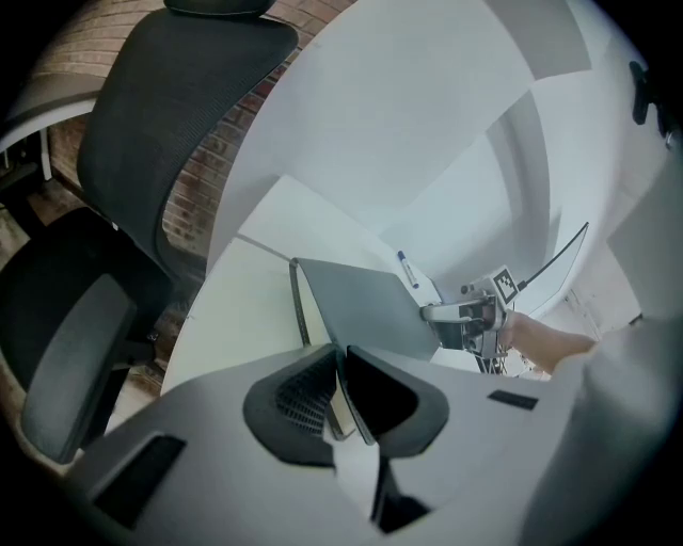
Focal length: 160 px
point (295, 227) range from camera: 22 cm.
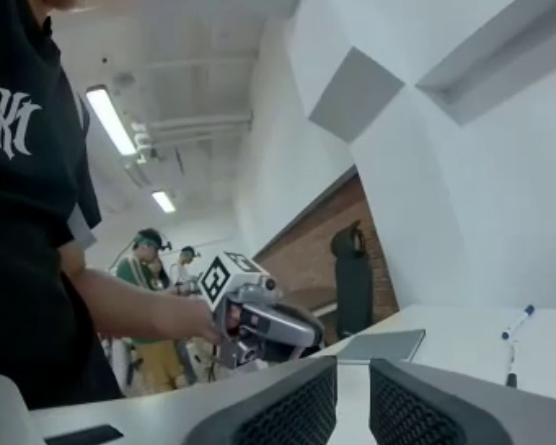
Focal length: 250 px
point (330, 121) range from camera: 96 cm.
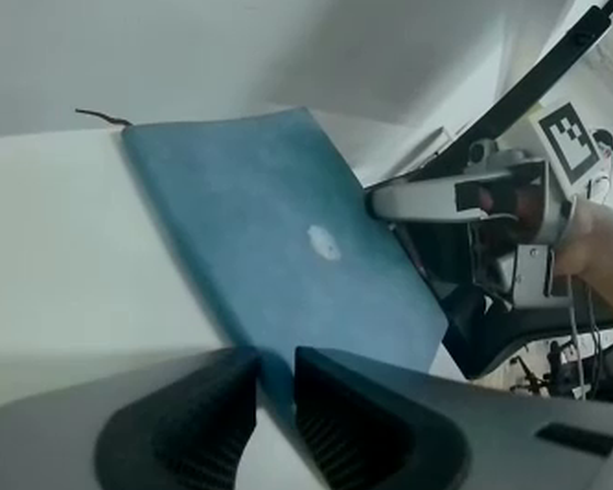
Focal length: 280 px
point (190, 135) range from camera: 14 cm.
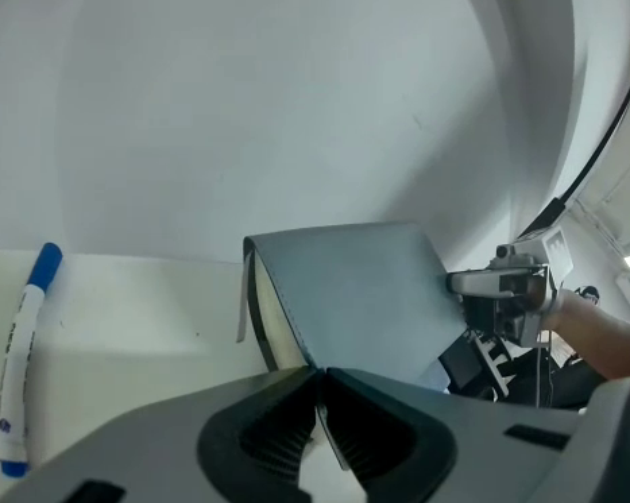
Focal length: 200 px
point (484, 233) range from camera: 125 cm.
